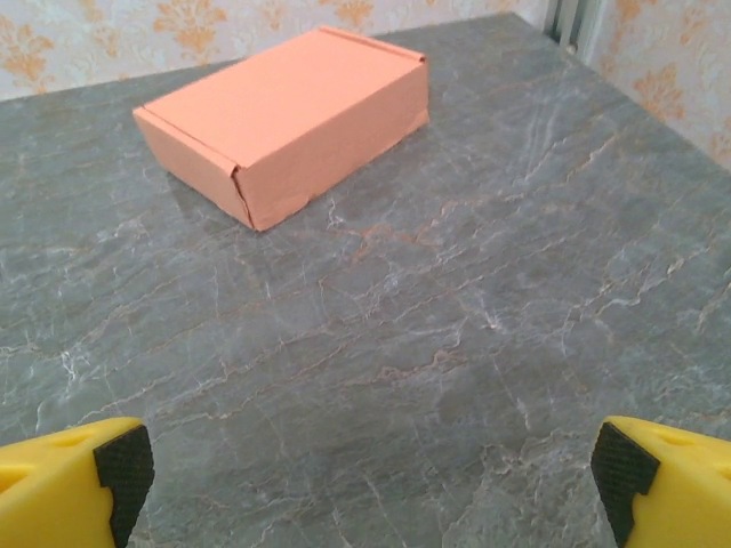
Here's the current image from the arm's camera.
Operator: By how much should the gripper move forward to bring its tips level with the box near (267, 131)?
Robot: Something like 17.5cm.
Operator: the move, not forward, that aims the claw at the box?
Robot: Correction is 5.4cm left and 3.5cm up.
